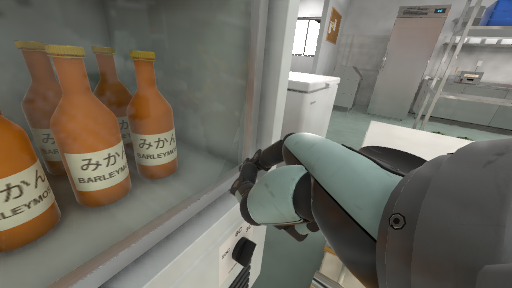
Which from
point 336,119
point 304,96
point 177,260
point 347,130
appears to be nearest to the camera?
point 177,260

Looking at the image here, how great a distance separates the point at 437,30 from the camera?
3.33m

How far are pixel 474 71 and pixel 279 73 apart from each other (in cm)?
606.6

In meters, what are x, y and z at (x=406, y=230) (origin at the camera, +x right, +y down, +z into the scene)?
(0.034, 0.020, 0.044)

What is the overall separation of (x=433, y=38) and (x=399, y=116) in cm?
141.2

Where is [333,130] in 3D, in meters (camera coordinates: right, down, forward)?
(1.231, -0.215, 3.092)

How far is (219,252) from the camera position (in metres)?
0.29

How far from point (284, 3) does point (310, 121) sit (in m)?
1.18

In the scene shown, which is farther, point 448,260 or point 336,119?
point 336,119

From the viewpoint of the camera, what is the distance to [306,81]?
3.920 ft

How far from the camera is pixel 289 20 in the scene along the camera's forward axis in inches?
10.60

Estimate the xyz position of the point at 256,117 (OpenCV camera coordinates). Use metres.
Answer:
(0.001, -0.045, 0.329)

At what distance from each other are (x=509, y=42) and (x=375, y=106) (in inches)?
95.39

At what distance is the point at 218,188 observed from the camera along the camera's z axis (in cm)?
29.3

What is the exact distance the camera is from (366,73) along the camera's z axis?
5.09m

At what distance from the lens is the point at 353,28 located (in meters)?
4.96

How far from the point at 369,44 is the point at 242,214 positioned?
609.9 cm

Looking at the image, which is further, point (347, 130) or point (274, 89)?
point (347, 130)

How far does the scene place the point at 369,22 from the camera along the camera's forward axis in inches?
187.10

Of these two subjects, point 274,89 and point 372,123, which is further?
point 372,123

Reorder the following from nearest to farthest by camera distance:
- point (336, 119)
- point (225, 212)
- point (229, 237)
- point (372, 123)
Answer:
point (225, 212) < point (229, 237) < point (372, 123) < point (336, 119)

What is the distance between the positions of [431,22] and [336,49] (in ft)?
6.55

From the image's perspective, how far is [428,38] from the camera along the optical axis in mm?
3415
